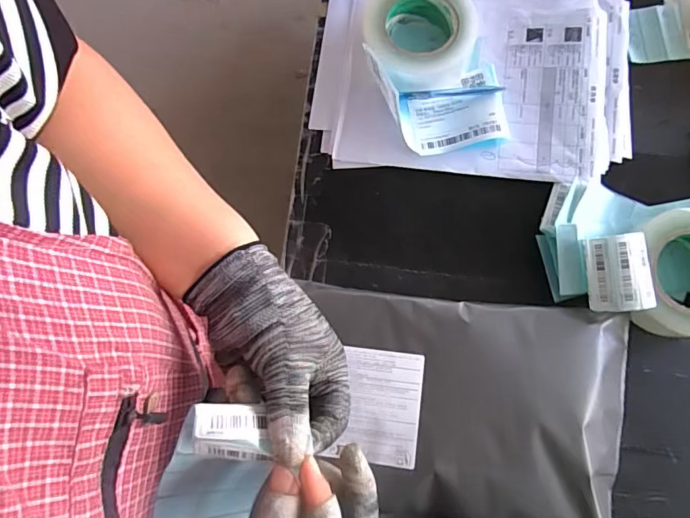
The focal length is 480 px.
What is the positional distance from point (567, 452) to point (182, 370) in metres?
0.33

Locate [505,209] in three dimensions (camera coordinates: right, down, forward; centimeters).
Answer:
(17.8, -5.5, 51.6)

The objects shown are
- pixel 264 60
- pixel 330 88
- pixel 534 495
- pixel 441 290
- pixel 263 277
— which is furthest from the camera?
pixel 264 60

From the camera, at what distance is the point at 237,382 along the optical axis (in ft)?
1.04

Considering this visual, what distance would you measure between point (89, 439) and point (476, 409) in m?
0.31

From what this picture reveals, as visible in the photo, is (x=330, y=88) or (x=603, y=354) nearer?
(x=603, y=354)

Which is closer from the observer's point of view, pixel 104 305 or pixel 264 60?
pixel 104 305

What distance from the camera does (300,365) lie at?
30.2cm

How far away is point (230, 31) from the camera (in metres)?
1.67

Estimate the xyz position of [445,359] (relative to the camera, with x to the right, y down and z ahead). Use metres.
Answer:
(0.096, 0.094, 0.445)

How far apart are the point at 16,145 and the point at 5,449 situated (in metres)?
0.13

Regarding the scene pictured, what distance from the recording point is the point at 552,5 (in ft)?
1.84

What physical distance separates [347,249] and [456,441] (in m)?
0.23

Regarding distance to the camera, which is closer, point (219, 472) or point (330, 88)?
point (219, 472)

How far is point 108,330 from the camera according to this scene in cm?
25.7

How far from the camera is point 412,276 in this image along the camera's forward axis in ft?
1.70

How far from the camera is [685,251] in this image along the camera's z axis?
1.581 ft

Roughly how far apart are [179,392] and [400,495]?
0.717 ft

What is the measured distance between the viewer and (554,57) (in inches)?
21.17

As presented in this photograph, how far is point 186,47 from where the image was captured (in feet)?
5.50

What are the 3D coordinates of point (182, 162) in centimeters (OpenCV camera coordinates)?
(-11.5, -7.0, 35.4)

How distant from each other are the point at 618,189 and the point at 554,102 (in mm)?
123

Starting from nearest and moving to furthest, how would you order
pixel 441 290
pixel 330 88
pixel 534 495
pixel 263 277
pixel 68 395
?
pixel 68 395 < pixel 263 277 < pixel 534 495 < pixel 441 290 < pixel 330 88
